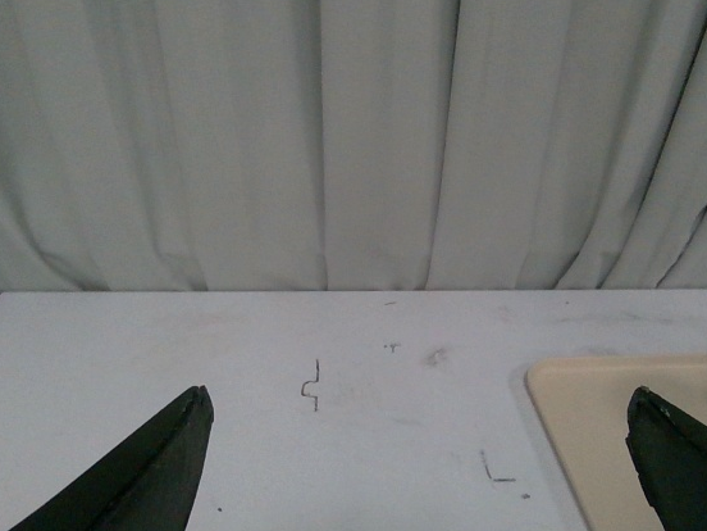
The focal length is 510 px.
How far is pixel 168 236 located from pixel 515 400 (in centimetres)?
40.3

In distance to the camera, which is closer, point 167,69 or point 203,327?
point 167,69

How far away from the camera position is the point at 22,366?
0.506 m

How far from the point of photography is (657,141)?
1.685ft

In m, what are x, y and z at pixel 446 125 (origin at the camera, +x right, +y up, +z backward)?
(0.090, 0.135, -0.497)

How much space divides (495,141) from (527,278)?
7.34 inches

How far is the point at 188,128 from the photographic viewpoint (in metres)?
0.492

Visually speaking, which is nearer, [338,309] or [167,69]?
[167,69]

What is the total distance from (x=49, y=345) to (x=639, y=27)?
0.656 m

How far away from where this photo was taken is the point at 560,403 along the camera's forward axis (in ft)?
1.476

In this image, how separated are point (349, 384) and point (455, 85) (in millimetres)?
294

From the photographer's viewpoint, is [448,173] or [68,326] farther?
[68,326]

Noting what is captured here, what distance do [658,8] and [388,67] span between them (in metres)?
0.245

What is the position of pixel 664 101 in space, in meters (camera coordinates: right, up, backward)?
(0.300, 0.158, -0.490)

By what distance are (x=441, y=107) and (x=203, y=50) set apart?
0.221 meters

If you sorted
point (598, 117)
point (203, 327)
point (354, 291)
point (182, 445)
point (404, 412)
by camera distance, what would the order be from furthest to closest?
point (354, 291) > point (203, 327) > point (598, 117) > point (404, 412) > point (182, 445)

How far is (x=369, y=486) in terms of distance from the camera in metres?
0.379

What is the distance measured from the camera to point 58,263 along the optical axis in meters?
0.607

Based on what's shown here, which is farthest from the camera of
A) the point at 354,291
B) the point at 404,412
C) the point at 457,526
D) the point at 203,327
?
the point at 354,291

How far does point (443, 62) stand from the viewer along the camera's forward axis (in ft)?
1.529

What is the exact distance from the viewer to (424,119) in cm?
49.0

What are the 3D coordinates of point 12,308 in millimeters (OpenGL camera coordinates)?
(-398, -50, -596)

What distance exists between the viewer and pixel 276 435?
424 mm
